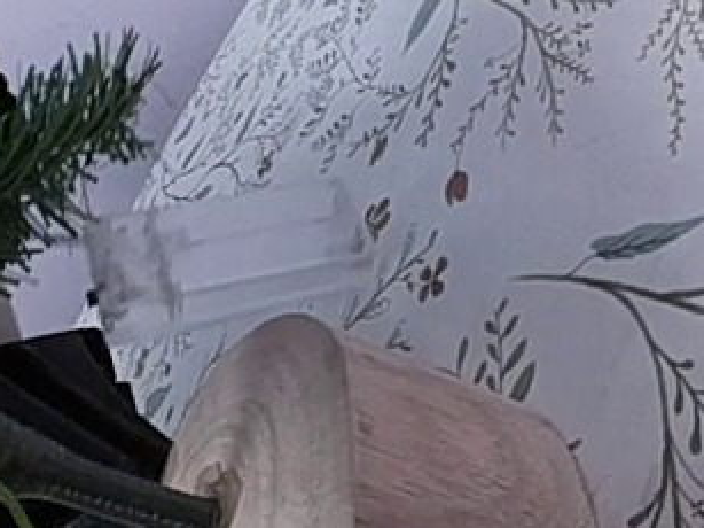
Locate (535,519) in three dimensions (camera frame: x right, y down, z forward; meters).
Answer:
(0.028, 0.041, 0.117)

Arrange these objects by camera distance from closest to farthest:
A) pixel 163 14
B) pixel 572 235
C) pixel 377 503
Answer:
1. pixel 377 503
2. pixel 572 235
3. pixel 163 14

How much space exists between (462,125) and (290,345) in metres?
0.109

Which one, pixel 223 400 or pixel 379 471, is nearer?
pixel 379 471

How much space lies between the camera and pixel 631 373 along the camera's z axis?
0.129 metres

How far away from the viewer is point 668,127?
0.145 m

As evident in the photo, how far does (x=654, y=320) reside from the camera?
0.129 meters

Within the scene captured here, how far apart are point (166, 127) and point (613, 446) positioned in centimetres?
58.3

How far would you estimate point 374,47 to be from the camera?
11.90 inches

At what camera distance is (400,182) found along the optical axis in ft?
0.762

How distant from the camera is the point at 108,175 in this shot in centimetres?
62.3

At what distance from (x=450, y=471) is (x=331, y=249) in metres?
0.148

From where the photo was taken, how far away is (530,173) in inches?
7.03

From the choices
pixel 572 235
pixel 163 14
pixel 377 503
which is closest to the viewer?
pixel 377 503

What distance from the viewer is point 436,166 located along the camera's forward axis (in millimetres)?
218

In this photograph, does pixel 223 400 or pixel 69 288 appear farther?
pixel 69 288

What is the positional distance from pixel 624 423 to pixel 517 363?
1.31 inches

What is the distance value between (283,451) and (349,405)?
0.054 ft

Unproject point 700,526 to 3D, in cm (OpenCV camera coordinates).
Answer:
(5.1, 4.1, 10.5)

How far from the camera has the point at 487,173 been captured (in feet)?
0.638

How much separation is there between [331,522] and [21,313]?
599 millimetres

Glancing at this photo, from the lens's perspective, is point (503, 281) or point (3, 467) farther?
point (503, 281)

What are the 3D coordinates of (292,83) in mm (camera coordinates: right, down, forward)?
(-30, -87, 375)
